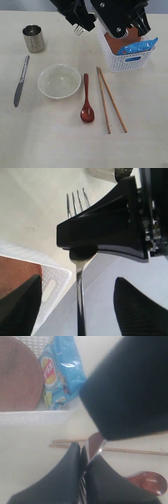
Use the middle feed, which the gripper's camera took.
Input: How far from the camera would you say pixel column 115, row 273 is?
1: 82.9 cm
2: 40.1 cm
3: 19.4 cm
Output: 1
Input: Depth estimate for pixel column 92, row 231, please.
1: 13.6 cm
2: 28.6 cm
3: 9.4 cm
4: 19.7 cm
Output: 1
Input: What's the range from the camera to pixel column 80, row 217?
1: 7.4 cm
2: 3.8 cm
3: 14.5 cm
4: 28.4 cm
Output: 3
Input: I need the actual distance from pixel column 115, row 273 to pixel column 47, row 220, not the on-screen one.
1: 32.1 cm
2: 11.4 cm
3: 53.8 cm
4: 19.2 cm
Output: 3
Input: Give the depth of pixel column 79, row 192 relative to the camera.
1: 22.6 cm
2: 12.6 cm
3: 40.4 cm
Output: 3
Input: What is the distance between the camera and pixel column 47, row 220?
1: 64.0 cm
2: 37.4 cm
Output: 2
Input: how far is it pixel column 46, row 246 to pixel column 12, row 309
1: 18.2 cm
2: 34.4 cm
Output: 2
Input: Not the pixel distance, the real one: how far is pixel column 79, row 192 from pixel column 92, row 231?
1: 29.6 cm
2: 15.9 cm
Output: 1
